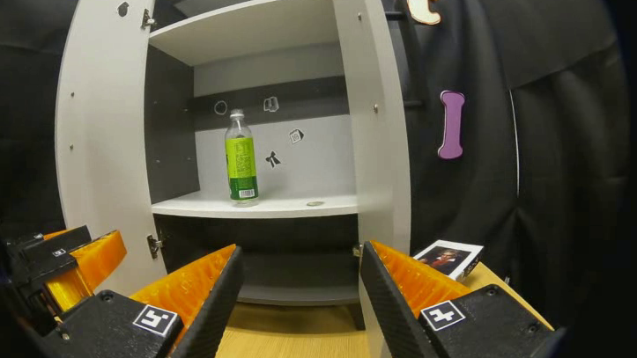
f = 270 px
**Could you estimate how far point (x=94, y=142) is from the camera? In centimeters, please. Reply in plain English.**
The estimated depth of point (x=94, y=142) from the camera is 36.0 cm.

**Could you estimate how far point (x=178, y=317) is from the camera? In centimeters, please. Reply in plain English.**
The estimated depth of point (x=178, y=317) from the camera is 7.1 cm.

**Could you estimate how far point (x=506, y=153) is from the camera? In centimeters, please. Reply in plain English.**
The estimated depth of point (x=506, y=153) from the camera is 87.6 cm.

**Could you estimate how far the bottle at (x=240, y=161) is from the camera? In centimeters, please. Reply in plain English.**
The estimated depth of the bottle at (x=240, y=161) from the camera is 51.6 cm.

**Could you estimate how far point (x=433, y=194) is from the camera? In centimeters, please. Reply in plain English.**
The estimated depth of point (x=433, y=194) from the camera is 94.6 cm.

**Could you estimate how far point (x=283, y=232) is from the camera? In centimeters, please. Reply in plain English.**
The estimated depth of point (x=283, y=232) from the camera is 77.4 cm.

